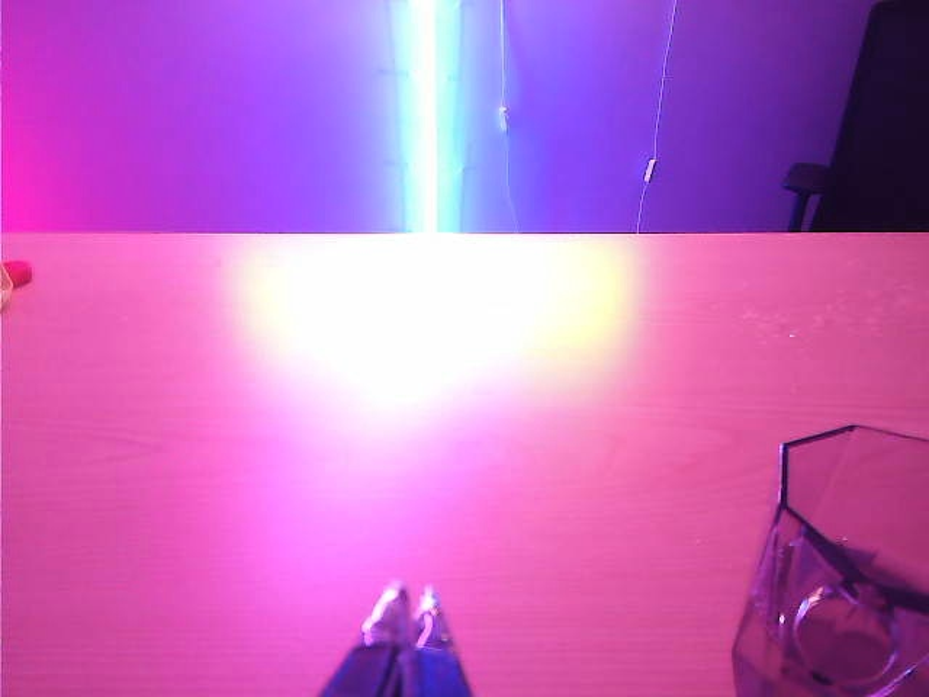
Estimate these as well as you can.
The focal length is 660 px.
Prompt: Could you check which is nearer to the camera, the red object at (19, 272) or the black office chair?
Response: red object

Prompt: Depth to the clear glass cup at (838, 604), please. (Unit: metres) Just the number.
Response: 0.169

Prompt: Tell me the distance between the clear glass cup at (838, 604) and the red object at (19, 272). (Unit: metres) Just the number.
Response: 0.655

